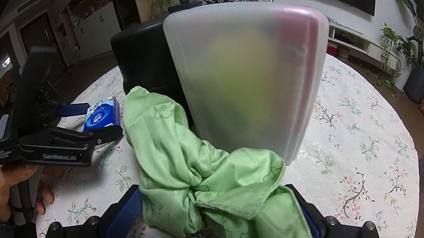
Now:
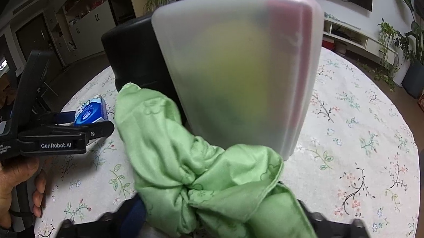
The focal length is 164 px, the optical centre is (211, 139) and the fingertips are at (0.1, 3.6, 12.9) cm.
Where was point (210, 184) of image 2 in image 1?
[215, 186]
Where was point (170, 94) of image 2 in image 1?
[177, 98]
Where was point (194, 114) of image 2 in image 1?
[202, 119]
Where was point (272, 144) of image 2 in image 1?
[276, 148]
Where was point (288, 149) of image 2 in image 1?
[291, 154]
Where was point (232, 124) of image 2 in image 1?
[238, 129]
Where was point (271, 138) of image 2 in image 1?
[275, 144]
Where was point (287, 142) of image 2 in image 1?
[290, 147]
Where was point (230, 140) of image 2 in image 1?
[236, 145]
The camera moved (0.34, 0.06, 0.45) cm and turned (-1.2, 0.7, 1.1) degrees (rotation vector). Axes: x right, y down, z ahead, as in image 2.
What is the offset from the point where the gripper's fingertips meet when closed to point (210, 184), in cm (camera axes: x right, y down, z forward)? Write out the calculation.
Same point in image 1: (215, 186)
Lens distortion: small
With the camera's turn undone = (215, 186) rotated by (1.2, -0.7, -1.1) degrees = (214, 182)
Shift in x = 214 - 210 = 4 px, too small to triangulate
Depth ~ 7.6 cm
Right of the camera = (x - centre x) * depth / focal length = (210 - 211) * 7.6 / 164 = 0.0 cm
Down from the camera = (y - centre y) * depth / focal length = (184 - 139) * 7.6 / 164 = 2.1 cm
From the fingertips = (right, down, depth) - fingertips = (0.0, 2.1, 7.6) - (0.1, 3.6, 12.9) = (-0.1, -1.5, -5.3) cm
If I closed now, would that point be between the fingertips? no
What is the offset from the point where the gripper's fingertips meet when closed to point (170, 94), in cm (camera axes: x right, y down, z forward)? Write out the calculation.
Same point in image 1: (177, 98)
Lens distortion: small
With the camera's turn undone = (177, 98) rotated by (1.2, -0.7, -1.1) degrees = (174, 95)
Shift in x = 174 - 170 = 4 px, too small to triangulate
Depth ~ 13.8 cm
Right of the camera ~ -3.7 cm
Down from the camera ~ -4.0 cm
From the fingertips = (right, down, depth) - fingertips = (-3.7, -4.0, 13.8) - (0.1, 3.6, 12.9) = (-3.8, -7.6, 0.9) cm
If I closed now, would that point be between the fingertips? no
